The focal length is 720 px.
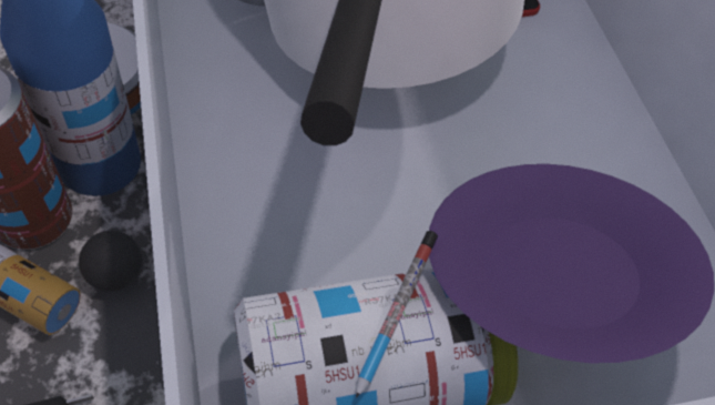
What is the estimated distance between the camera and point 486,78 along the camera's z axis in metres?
0.607

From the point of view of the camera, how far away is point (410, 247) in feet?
1.680

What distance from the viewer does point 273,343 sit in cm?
37.2

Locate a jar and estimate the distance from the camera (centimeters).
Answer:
(330,352), 37.4 centimeters

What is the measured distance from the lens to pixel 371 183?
538 mm

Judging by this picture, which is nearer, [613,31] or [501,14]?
[501,14]

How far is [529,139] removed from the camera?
57.6cm

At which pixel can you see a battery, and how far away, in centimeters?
[23, 289], 43.4 centimeters

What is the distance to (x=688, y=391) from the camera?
1.566ft

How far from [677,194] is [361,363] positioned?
322 mm

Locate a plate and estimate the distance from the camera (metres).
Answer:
(571, 263), 0.417 metres

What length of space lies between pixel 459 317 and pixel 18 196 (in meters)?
0.272

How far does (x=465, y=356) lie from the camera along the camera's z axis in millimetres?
386

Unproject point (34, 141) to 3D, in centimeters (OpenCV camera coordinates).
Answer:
(-19.0, -3.6, 41.6)

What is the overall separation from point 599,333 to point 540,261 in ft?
0.190

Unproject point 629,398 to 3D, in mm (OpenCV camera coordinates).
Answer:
(175, 126, 470)

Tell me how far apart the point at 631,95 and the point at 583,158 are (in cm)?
8.7

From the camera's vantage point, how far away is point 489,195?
446mm
